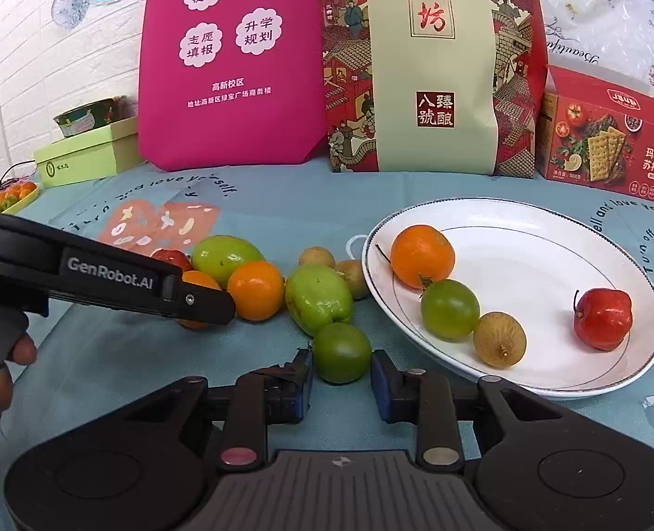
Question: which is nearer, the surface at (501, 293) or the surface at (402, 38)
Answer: Should be the surface at (501, 293).

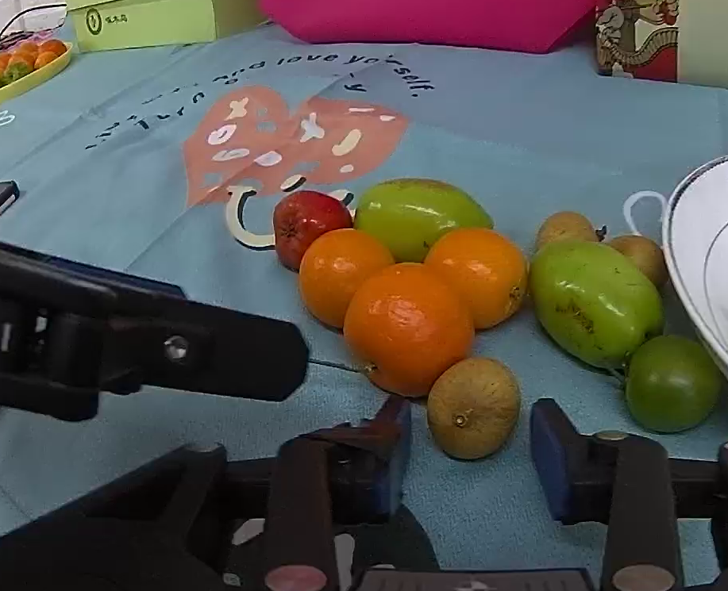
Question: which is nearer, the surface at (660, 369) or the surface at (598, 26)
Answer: Should be the surface at (660, 369).

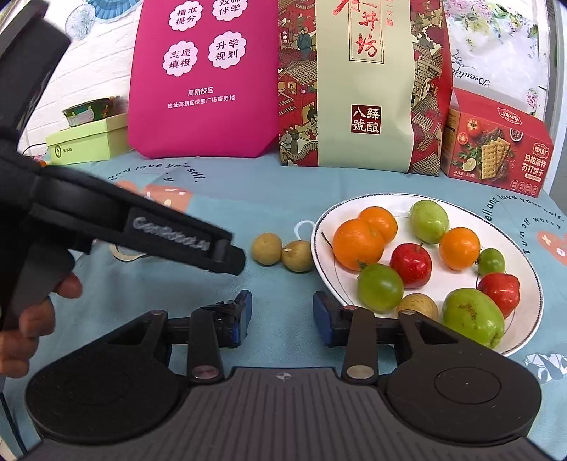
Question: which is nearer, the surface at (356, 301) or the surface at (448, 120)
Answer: Should be the surface at (356, 301).

